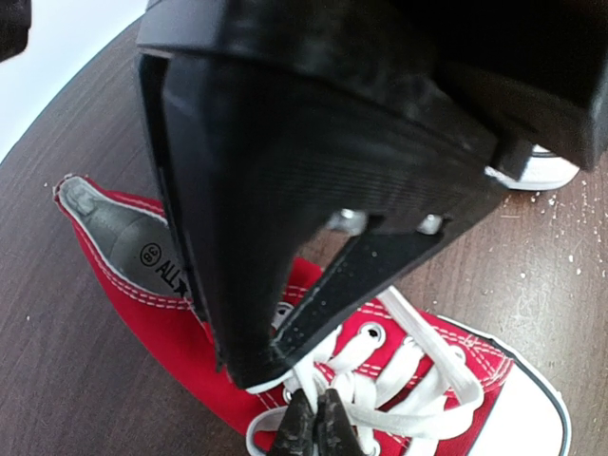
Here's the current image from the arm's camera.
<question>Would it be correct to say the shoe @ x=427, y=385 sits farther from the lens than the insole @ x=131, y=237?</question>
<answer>no</answer>
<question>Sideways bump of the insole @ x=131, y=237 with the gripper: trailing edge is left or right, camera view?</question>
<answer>right</answer>
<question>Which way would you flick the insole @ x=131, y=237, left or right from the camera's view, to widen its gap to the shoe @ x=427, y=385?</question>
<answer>left</answer>
